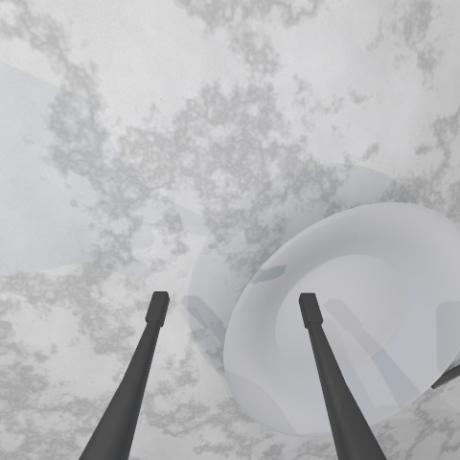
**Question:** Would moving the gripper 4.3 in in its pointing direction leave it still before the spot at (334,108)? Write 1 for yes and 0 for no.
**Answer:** 0

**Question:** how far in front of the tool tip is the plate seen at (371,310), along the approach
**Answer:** approximately 2.1 cm

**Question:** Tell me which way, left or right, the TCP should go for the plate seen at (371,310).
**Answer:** right

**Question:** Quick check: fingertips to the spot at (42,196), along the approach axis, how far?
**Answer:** approximately 2.4 cm

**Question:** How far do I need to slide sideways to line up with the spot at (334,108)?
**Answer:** right: 5.7 cm

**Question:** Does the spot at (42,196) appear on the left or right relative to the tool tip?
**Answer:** left

